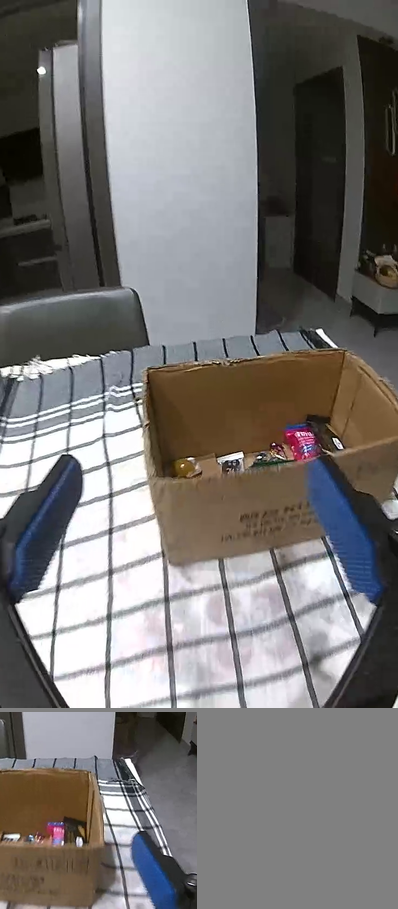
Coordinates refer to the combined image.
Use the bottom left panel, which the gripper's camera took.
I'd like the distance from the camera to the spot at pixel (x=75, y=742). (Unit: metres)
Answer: 1.444 metres
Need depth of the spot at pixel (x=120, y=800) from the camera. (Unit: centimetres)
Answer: 53.3 centimetres
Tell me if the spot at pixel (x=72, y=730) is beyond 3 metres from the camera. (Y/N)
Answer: N
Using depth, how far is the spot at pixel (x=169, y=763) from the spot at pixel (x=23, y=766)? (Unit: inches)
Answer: 75.8 inches
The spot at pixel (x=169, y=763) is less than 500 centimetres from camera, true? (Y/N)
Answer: Y
